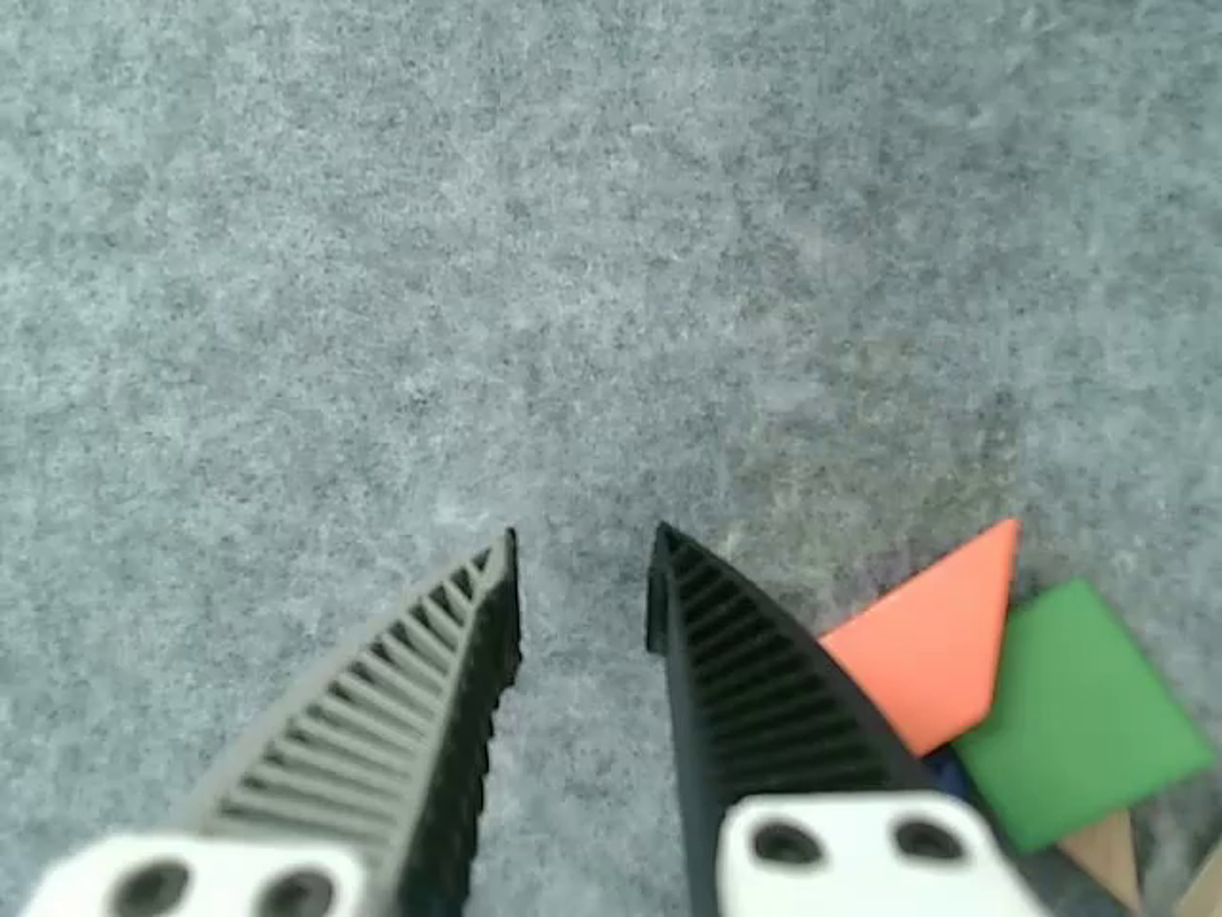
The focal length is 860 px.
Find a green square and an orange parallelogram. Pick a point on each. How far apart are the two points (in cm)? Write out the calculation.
Green square: at (1083, 734), depth: about 14.5 cm
Orange parallelogram: at (923, 648), depth: about 14.9 cm
Offset across the image: about 2.9 cm
Depth offset = 14.9 - 14.5 = 0.4 cm
Total distance = sqrt(offset across the image^2 + depth offset^2) = sqrt(2.9^2 + 0.4^2) = 2.9 cm
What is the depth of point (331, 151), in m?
0.17
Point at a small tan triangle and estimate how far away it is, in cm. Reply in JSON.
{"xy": [1100, 849], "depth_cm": 15.2}
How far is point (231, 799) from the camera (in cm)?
7.9
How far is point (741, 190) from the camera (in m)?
0.17
